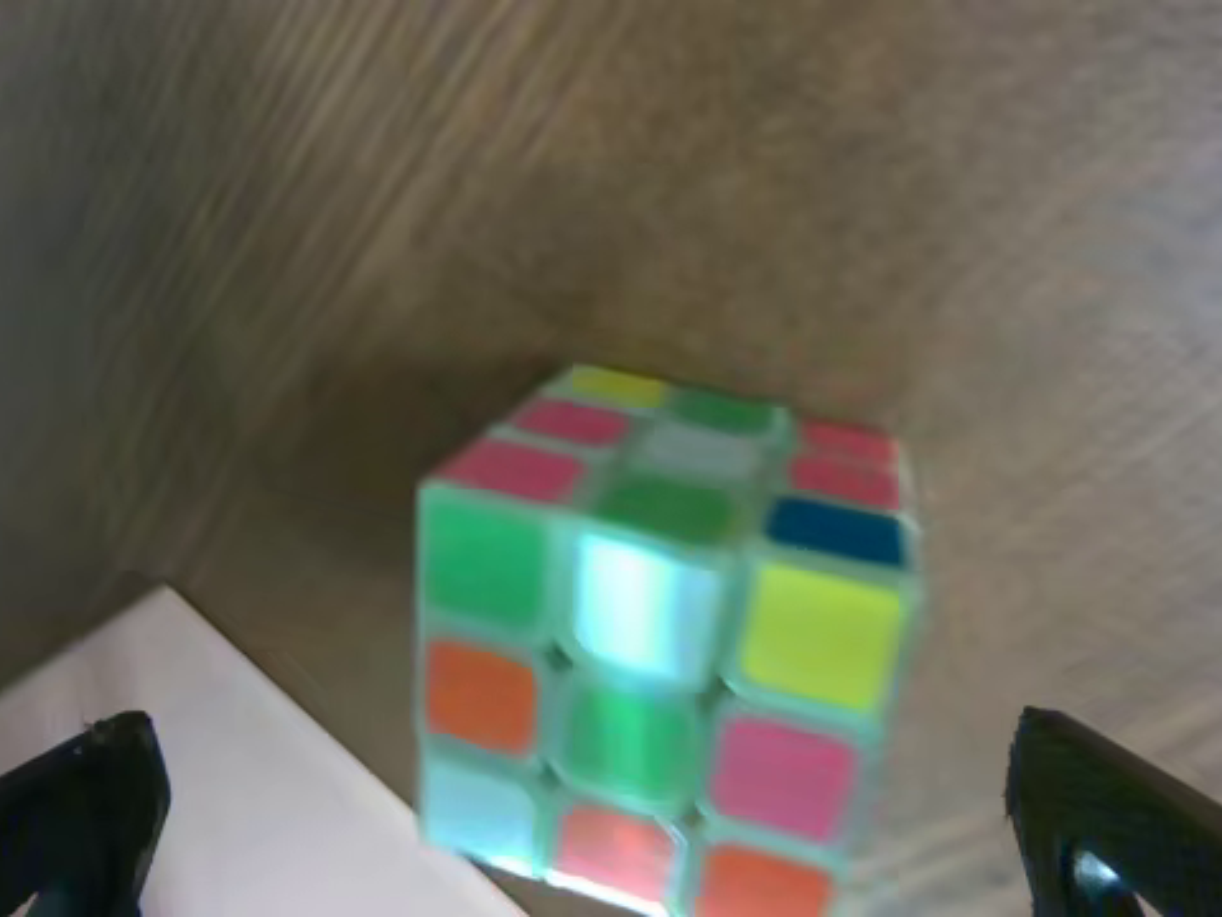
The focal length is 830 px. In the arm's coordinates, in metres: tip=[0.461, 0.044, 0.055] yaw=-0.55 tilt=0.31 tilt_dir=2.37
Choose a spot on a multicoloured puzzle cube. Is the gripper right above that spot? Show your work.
Multicoloured puzzle cube: at (670, 582)
Where the gripper would land: (581, 719)
Offset right in the picture ≈ 0.010 m
Offset up in the picture ≈ 0.022 m
Picture right, in the arm's axes = (cos(yaw), sin(yaw)) = (cos(-0.55), sin(-0.55)) = (0.853, -0.523)
Picture up, in the arm's axes = (-sin(yaw), cos(yaw)) = (0.523, 0.853)
Move = offset right × picture right + offset up × picture up = 0.010 × (0.853, -0.523) + 0.022 × (0.523, 0.853) = (0.020, 0.014) m
Target = tip + move = (0.461, 0.044) + (0.020, 0.014) = (0.481, 0.058) m
Distance to move = √(0.020² + 0.014²) = 0.024 m
Lined up (within 0.02 m)? 0.024 ≥ 0.02, so no
